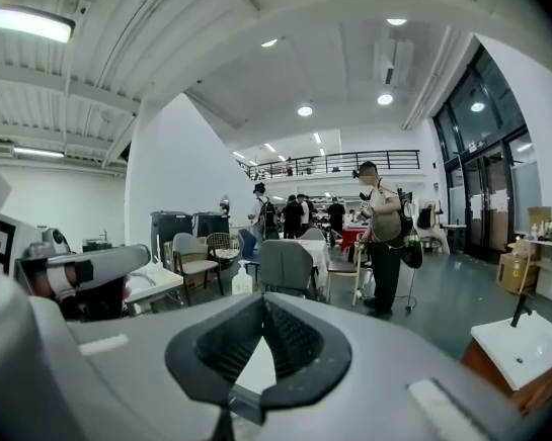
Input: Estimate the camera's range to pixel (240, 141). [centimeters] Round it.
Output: It's roughly 696 centimeters from the lens.
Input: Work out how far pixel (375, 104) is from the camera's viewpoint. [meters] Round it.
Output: Around 4.41 meters.
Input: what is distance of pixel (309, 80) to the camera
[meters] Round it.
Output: Depth: 3.94 meters.
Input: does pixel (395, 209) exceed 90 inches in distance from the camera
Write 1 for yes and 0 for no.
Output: 0
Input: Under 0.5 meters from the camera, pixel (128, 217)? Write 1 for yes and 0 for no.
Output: 0
